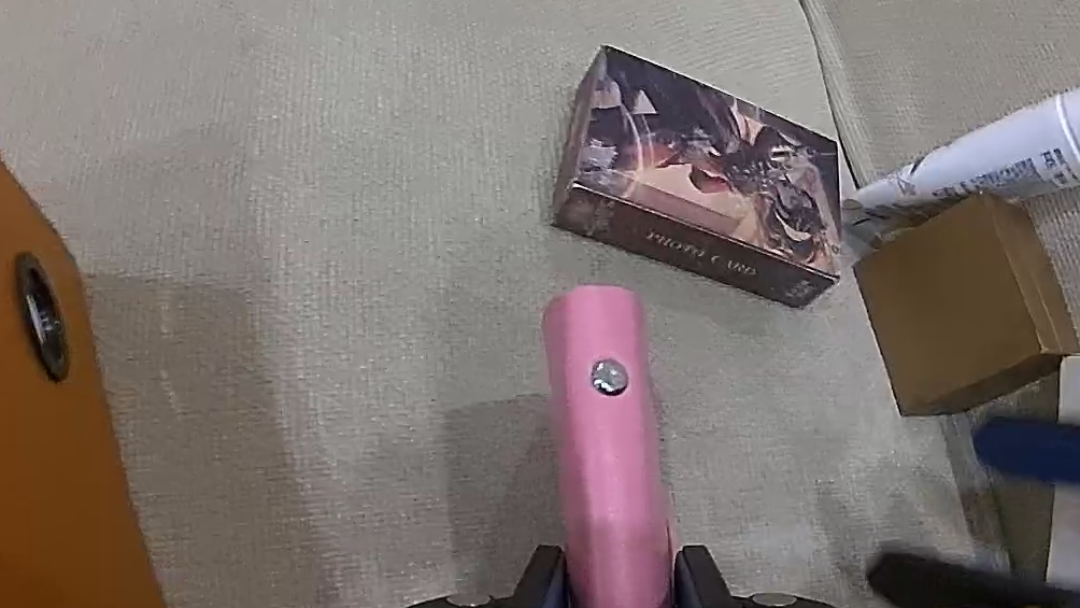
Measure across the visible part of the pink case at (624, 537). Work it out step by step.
True size ≈ 1.9 cm
Opposite edges: (565, 543), (671, 533)
Size in the image = sqrt((671 - 565)^2 + (543 - 533)^2) = 106 px
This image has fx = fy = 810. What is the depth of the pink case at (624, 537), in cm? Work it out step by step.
Depth = focal length * true size / size in the image = 810 * 1.9 / 106 = 14.5 cm
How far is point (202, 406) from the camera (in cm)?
17.9
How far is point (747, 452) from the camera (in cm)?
23.6
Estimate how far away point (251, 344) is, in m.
0.189
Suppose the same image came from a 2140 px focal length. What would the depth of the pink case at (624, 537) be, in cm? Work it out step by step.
Depth = focal length * true size / size in the image = 2140 * 1.9 / 106 = 38.4 cm
